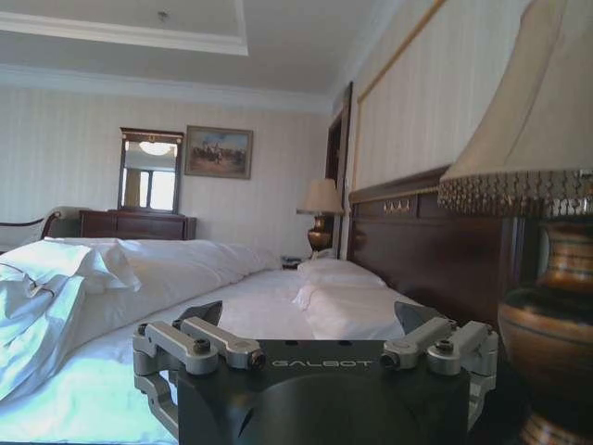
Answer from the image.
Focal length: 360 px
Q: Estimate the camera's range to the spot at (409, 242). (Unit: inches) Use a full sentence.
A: The z-distance from the camera to the spot at (409, 242) is 64.1 inches.
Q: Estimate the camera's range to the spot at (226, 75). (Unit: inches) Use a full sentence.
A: The z-distance from the camera to the spot at (226, 75) is 156.2 inches.
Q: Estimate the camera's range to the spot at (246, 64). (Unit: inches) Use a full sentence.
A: The z-distance from the camera to the spot at (246, 64) is 143.2 inches.
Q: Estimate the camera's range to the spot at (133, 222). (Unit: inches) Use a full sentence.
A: The z-distance from the camera to the spot at (133, 222) is 152.1 inches.
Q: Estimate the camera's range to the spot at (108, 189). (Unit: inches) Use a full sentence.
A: The z-distance from the camera to the spot at (108, 189) is 167.6 inches.
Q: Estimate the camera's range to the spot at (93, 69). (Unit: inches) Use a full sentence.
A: The z-distance from the camera to the spot at (93, 69) is 157.7 inches.
